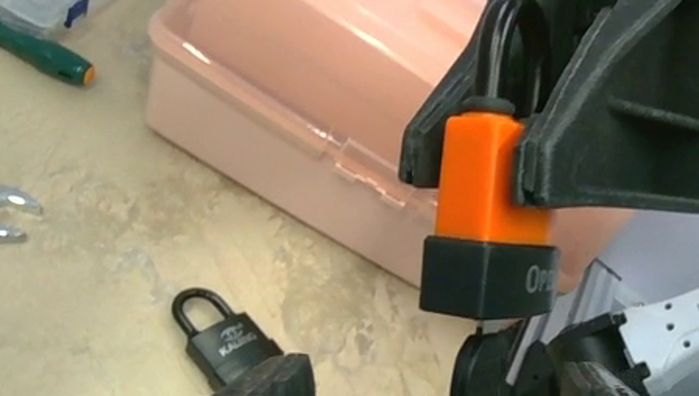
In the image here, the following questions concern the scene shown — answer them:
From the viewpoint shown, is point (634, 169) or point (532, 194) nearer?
point (532, 194)

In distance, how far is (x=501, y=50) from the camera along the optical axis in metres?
0.147

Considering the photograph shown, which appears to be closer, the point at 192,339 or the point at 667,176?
the point at 667,176

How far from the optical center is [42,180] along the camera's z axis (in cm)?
57.8

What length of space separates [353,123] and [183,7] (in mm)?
154

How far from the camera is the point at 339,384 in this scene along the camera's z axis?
0.558m

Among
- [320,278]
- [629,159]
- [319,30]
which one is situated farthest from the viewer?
[320,278]

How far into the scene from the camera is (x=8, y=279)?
511mm

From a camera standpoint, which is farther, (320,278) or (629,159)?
(320,278)

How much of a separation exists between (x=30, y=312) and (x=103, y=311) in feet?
0.150

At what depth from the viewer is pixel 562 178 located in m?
0.142

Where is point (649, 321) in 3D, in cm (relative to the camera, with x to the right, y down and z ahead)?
(23.4, 9.6, 48.7)

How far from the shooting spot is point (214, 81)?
22.55 inches

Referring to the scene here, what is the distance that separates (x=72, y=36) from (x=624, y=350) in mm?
569

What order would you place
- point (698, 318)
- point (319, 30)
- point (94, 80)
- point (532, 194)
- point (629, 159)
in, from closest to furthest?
point (532, 194) → point (629, 159) → point (698, 318) → point (319, 30) → point (94, 80)

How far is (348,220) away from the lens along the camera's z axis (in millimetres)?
630

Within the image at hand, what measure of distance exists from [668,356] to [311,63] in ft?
1.178

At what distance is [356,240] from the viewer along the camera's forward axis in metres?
0.645

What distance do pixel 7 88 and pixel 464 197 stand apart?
1.897 feet

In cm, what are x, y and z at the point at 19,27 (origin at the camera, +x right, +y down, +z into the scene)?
(-27.7, -14.4, 64.8)

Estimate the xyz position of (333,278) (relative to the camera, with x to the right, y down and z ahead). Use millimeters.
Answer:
(-13, 75, 632)

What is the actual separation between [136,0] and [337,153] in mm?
334

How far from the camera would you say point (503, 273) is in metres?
0.140
